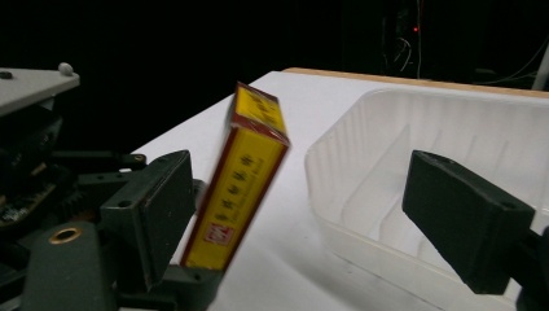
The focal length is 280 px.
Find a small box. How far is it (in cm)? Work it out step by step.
Location: (257, 141)
Edges: (213, 174), (265, 191)
Span in pixels = √((265 - 213)² + (191 - 174)²) = 55 px
Real span ≈ 2.1 cm
Distance = focal length · real span / span in pixels = 280 · 2.1 / 55 = 10.7 cm
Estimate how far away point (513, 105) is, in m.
0.209
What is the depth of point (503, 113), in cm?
21.5
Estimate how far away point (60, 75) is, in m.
0.133
